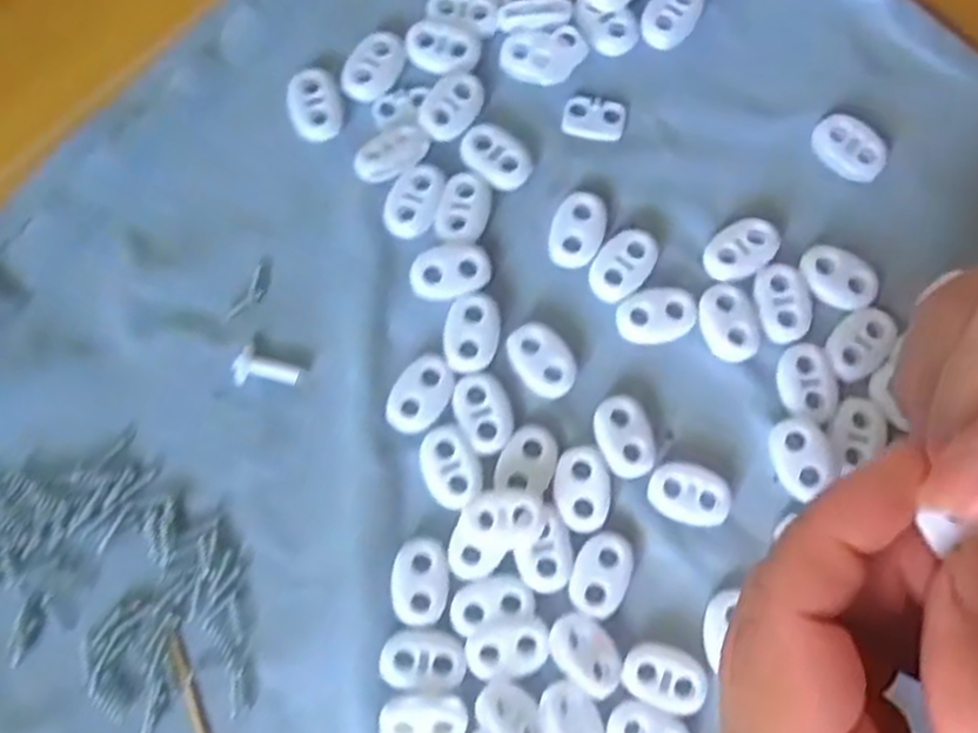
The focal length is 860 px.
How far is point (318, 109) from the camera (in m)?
0.25
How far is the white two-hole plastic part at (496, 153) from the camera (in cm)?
25.0
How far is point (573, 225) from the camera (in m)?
0.24
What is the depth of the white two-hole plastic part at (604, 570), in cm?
22.7
